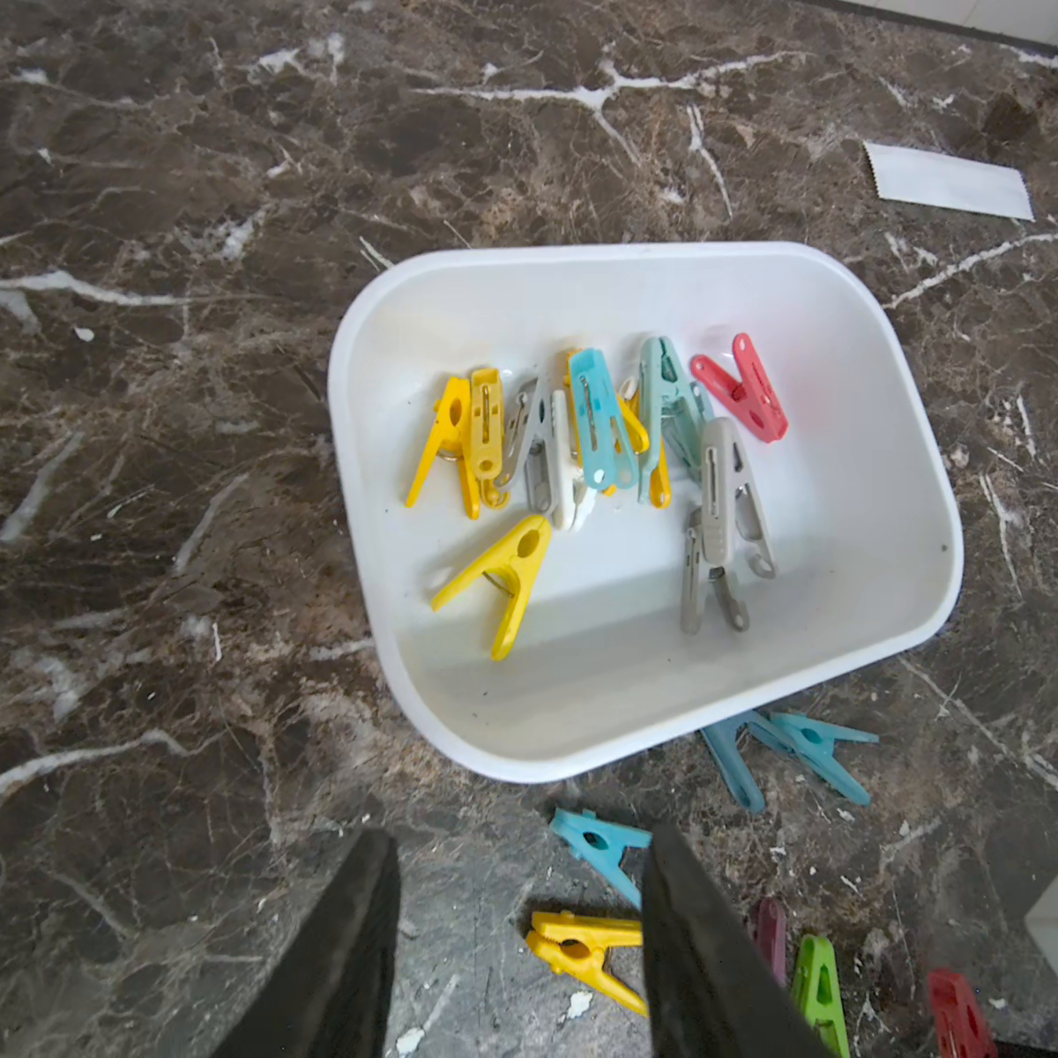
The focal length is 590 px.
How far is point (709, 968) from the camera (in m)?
0.068
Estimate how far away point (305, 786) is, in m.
0.210
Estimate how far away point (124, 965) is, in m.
0.183
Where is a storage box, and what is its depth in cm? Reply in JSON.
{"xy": [871, 513], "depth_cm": 27.9}
